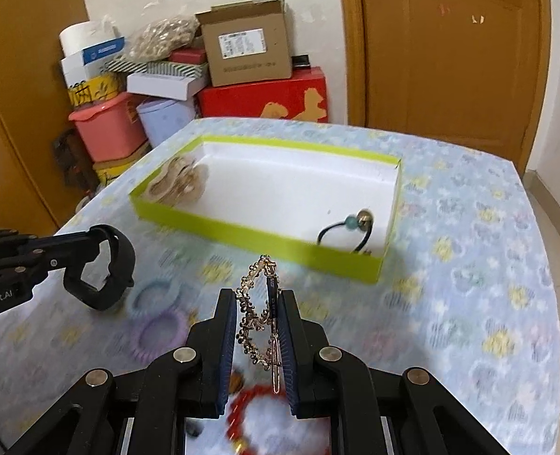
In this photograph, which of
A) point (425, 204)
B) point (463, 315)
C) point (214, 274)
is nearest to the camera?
point (463, 315)

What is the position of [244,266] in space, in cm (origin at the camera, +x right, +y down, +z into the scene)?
(-3.1, 3.4, 25.1)

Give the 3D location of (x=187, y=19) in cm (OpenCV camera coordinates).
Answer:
(-24.4, -58.1, 62.0)

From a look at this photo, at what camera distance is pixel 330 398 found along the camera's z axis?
6.2cm

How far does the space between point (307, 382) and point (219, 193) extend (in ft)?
0.952

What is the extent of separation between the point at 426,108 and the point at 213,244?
38.65 inches

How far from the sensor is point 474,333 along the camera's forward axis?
176mm

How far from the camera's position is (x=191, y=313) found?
0.218 m

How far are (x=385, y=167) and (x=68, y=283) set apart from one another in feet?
1.054

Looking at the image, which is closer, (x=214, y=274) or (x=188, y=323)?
(x=188, y=323)

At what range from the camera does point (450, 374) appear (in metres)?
0.158

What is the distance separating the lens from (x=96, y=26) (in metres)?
0.654

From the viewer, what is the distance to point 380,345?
0.185m

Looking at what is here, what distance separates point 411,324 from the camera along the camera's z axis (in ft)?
0.631

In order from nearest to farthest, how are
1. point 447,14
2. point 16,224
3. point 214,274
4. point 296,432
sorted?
point 296,432, point 214,274, point 16,224, point 447,14

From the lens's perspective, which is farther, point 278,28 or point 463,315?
point 278,28

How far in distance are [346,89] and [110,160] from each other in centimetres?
86.7

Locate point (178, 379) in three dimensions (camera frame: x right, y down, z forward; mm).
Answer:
(-25, 38, 62)

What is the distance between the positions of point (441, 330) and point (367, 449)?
0.181 meters

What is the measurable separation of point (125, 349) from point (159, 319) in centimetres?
4.0

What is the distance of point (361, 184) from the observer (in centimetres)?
32.0

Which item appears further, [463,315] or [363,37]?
[363,37]

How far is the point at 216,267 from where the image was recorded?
0.828 feet
